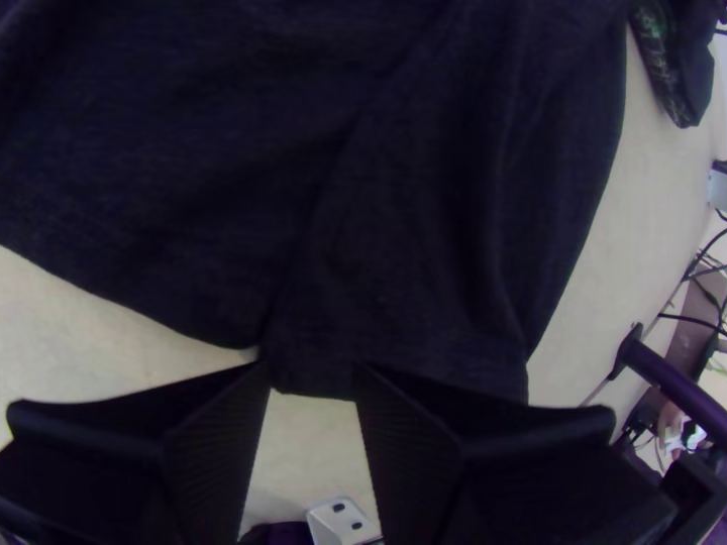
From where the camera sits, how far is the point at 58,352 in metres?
0.088

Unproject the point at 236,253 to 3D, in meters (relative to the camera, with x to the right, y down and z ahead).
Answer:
(-0.040, -0.006, 0.105)

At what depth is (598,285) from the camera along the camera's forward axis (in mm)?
199

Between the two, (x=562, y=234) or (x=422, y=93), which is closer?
(x=422, y=93)

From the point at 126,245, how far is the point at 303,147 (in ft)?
0.207

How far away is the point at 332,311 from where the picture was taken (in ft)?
0.401

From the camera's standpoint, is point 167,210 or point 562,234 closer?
point 167,210

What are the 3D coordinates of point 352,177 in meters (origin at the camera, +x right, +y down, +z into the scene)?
(-0.003, -0.031, 0.109)

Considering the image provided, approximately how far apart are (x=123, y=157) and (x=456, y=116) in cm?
11.4

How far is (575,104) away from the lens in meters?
0.137

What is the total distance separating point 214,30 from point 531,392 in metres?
0.257

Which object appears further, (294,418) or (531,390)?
(531,390)

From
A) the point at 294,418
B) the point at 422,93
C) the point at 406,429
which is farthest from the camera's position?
the point at 294,418

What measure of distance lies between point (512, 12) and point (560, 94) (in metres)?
0.046

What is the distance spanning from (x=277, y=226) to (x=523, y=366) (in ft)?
0.486

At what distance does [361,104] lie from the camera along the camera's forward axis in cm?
10.3

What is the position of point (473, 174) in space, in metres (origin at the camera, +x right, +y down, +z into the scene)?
(0.043, -0.037, 0.126)

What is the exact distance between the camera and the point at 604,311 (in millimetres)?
218

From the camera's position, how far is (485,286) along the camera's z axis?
146mm

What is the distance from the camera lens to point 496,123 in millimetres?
121

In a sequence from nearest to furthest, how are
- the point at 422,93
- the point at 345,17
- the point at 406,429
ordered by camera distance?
the point at 406,429, the point at 345,17, the point at 422,93

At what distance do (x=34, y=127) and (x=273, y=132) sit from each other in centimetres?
7.8

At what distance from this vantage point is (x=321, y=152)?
10.4cm
